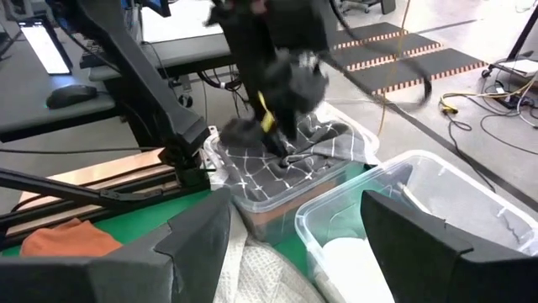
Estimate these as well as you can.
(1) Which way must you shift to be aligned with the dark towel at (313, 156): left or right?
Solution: right
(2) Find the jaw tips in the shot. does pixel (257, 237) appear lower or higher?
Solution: lower
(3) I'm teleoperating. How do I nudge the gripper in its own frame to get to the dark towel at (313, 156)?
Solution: 2.0 inches to the right; 3.9 inches down; 11.9 inches forward
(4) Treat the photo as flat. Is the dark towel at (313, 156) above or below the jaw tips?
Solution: above
